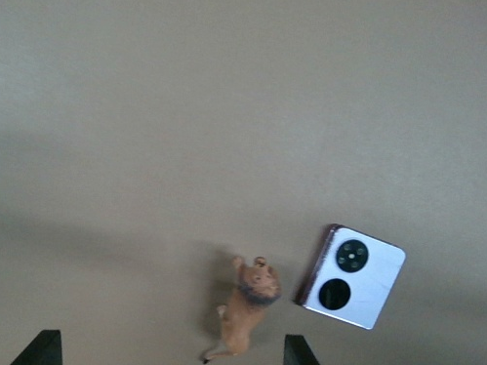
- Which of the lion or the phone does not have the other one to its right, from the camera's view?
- The phone
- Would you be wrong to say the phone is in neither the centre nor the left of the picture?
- No
